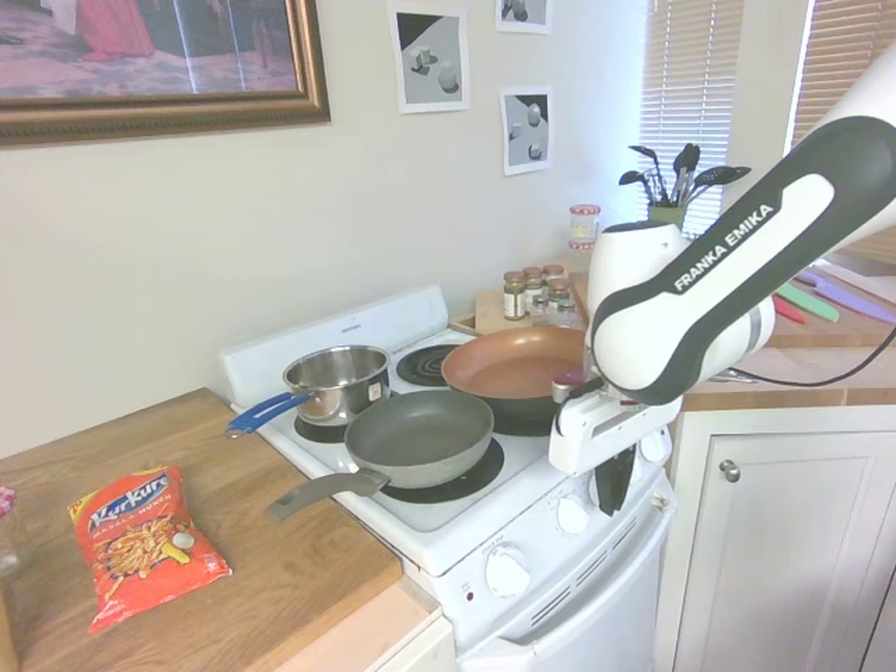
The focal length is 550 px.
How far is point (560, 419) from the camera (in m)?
0.560
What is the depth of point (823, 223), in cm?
33.4
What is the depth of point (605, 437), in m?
0.591
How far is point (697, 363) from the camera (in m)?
0.418
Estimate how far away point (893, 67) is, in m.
0.324
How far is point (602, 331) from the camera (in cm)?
45.6
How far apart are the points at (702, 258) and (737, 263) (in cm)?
2.4
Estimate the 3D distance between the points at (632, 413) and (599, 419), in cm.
6.1
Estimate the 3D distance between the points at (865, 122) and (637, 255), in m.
0.218
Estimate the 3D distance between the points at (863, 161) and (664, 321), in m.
0.153
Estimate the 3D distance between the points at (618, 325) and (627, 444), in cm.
23.4
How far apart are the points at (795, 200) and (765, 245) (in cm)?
3.2
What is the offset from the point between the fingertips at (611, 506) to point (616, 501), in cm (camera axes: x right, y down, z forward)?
0.1, -1.0, -1.8
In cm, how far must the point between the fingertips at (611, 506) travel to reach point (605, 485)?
4.1
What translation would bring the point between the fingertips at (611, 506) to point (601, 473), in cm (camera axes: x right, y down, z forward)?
-1.9, -4.6, -2.5
